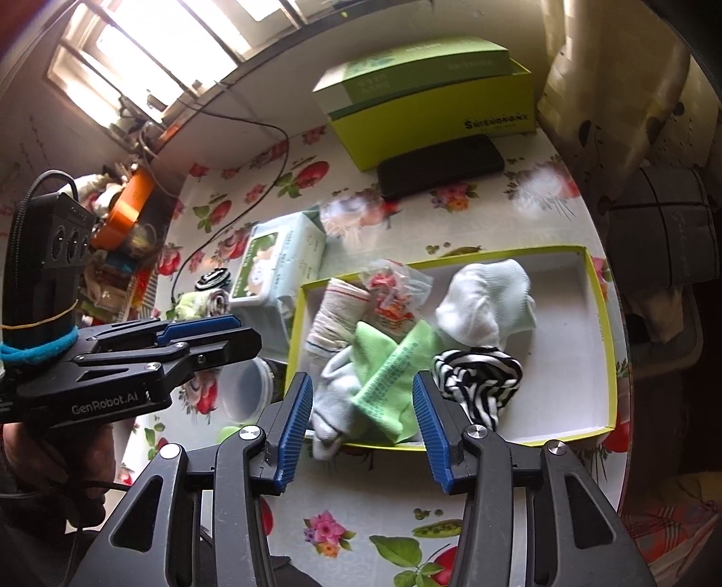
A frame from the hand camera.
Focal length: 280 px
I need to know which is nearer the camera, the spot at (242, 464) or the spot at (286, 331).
spot at (242, 464)

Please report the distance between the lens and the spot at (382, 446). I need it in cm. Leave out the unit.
19.2

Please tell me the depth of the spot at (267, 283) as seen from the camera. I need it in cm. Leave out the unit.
26.9

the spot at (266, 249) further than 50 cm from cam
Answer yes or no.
no

